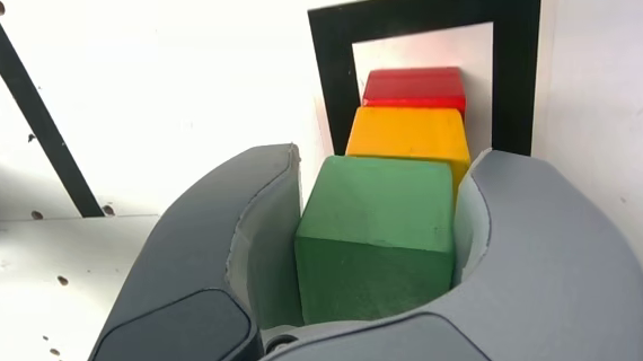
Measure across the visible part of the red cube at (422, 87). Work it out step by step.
True span ≈ 4.2 cm
Opposite edges: (366, 82), (464, 91)
Apparent span = sqrt((464 - 366)^2 + (91 - 82)^2) = 98 px
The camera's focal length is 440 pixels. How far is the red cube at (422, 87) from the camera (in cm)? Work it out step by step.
Distance from the camera = focal length * true span / apparent span = 440 * 4.2 / 98 = 18.9 cm
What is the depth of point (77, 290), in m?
0.362
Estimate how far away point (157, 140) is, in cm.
25.9
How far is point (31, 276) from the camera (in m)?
0.366
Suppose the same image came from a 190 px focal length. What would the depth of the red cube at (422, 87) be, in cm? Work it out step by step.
Distance from the camera = focal length * true span / apparent span = 190 * 4.2 / 98 = 8.1 cm
